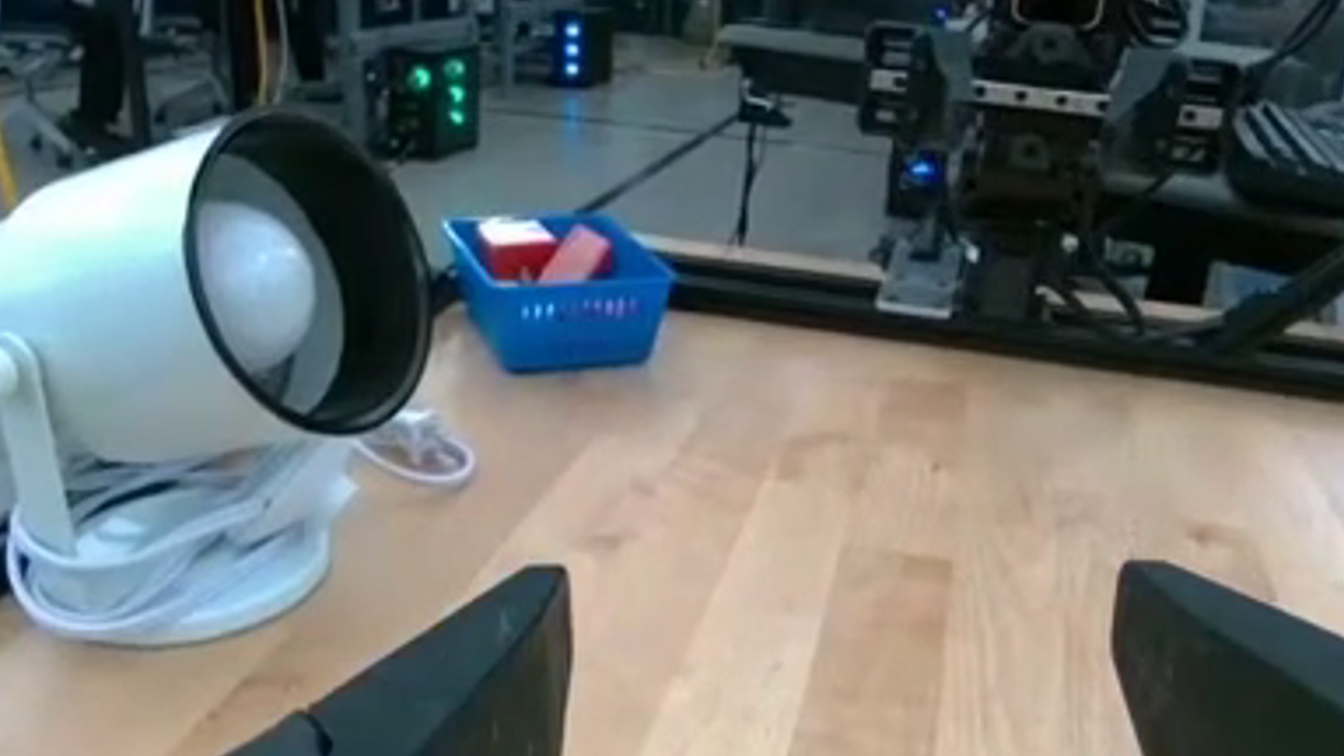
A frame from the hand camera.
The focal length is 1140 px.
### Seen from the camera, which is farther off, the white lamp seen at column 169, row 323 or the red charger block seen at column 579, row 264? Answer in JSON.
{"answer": "red charger block"}

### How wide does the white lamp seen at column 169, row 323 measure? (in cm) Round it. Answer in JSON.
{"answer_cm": 15}

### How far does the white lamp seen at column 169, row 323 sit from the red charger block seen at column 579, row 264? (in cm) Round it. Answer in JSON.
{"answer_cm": 38}

